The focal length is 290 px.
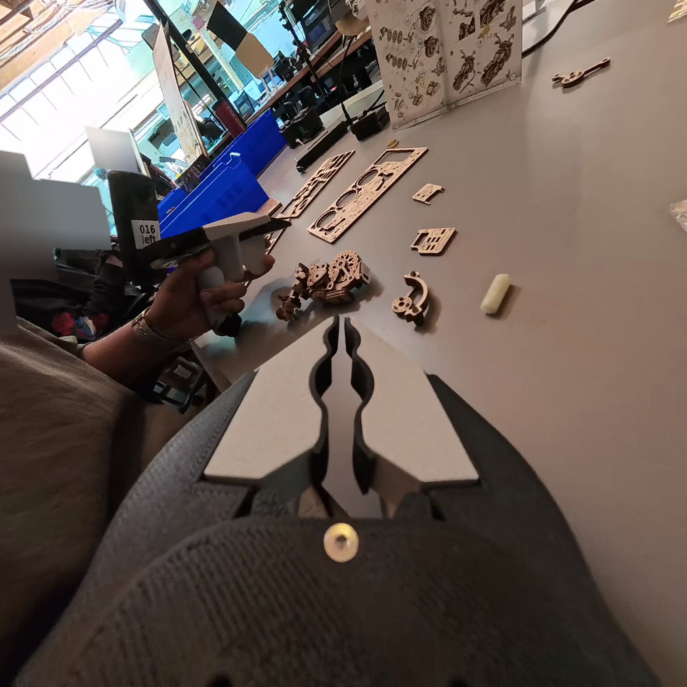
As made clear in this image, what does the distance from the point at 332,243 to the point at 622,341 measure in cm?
29.3

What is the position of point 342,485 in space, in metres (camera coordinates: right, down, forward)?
(-0.001, 0.084, 0.170)

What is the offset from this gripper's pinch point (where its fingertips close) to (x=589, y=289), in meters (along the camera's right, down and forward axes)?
(0.131, -0.014, 0.001)

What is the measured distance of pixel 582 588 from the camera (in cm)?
4.8

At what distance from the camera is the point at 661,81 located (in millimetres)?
205

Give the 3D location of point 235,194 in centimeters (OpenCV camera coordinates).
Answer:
(-23.1, -31.8, 61.5)

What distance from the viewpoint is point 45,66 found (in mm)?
4299

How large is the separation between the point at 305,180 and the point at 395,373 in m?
0.619

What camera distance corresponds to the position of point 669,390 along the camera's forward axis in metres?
0.114

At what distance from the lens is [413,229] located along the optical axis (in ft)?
0.908

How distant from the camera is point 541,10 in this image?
0.385m

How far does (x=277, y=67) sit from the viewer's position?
7.900 feet

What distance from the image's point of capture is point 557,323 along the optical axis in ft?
0.501

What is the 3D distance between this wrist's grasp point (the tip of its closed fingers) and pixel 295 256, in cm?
27.9

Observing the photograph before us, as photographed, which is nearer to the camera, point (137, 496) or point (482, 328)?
point (137, 496)

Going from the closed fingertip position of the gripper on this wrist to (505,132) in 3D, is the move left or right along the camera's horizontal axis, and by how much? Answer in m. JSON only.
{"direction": "right", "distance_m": 0.158}

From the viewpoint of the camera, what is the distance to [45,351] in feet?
0.862

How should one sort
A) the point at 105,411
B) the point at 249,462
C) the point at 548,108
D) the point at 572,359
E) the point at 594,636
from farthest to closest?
the point at 548,108, the point at 105,411, the point at 572,359, the point at 249,462, the point at 594,636

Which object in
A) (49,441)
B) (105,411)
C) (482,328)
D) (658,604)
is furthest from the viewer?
(105,411)

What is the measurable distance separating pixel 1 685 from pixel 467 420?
24.8cm

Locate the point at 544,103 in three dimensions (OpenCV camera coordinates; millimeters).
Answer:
(188, -224, 269)

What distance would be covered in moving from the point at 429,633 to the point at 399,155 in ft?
1.531

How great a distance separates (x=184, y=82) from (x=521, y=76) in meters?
6.206

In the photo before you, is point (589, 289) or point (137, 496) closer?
point (137, 496)

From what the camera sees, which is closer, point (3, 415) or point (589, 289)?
point (589, 289)

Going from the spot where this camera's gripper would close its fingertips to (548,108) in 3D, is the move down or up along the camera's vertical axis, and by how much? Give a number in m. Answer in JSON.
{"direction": "up", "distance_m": 0.200}

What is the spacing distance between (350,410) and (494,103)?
379mm
